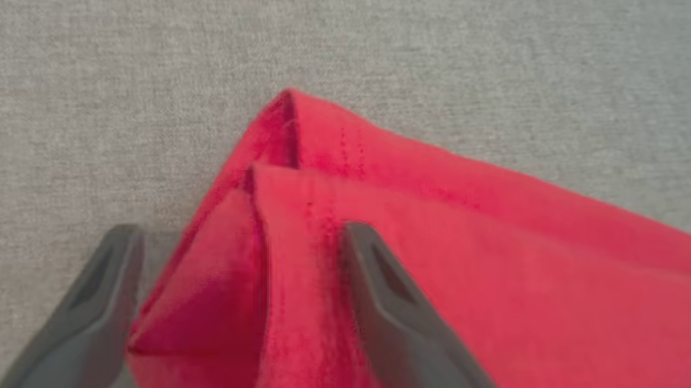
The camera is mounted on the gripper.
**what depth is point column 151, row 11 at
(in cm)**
13.3 cm

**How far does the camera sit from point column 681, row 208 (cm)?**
18.6 cm

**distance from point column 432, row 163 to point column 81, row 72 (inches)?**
3.8 in

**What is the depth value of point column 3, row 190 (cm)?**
10.8 cm

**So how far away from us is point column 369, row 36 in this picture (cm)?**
15.7 cm

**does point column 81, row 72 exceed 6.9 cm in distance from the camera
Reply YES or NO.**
YES

